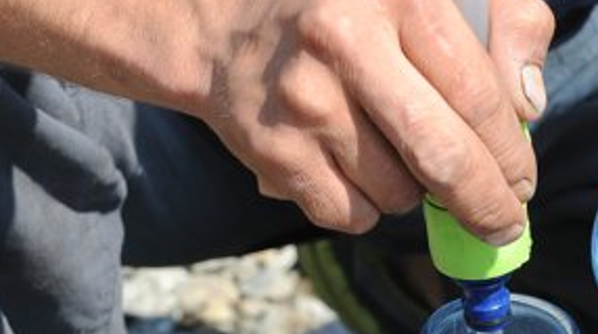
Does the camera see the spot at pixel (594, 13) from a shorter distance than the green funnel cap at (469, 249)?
no
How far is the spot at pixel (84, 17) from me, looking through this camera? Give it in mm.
About 1089 mm from the camera.
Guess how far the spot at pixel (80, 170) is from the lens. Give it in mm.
Its depth is about 1299 mm.
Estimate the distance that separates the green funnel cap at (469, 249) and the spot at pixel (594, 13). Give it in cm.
Around 45.2 cm.
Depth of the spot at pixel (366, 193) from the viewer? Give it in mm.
1041 mm.
